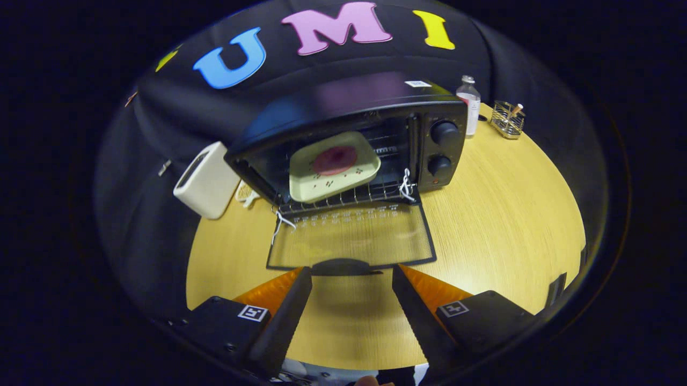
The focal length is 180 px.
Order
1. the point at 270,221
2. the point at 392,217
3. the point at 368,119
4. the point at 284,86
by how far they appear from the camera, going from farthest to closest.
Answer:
the point at 284,86 → the point at 270,221 → the point at 392,217 → the point at 368,119

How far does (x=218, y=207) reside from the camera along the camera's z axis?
0.414m

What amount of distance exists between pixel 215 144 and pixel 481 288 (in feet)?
2.412

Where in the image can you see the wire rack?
(343, 198)

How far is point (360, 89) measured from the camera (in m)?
0.209

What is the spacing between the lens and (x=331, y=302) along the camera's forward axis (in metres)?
0.230

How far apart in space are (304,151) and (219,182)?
0.301m

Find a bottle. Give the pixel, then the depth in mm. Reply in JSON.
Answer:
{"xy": [470, 104], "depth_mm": 268}

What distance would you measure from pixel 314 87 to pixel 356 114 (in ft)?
0.717

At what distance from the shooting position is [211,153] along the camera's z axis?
365 millimetres

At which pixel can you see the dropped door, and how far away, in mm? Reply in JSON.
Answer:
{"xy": [352, 236], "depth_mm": 293}

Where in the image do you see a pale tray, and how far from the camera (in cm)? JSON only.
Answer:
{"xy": [333, 173], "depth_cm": 27.3}

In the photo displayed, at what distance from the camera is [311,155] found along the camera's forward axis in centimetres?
31.9

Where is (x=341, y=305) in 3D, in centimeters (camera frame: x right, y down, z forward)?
(-1.0, 18.5, 22.3)

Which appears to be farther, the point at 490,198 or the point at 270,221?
the point at 270,221

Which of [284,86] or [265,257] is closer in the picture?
[265,257]

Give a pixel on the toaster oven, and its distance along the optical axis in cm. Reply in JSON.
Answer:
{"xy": [442, 149], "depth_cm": 20.8}

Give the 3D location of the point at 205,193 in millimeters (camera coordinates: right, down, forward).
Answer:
(-390, -20, 366)

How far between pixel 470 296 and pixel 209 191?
1.847 feet

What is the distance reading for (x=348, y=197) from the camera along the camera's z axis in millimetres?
277

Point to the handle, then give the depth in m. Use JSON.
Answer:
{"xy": [343, 266], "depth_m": 0.263}

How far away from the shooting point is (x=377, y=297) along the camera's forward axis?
217 mm

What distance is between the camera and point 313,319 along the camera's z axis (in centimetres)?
21.8
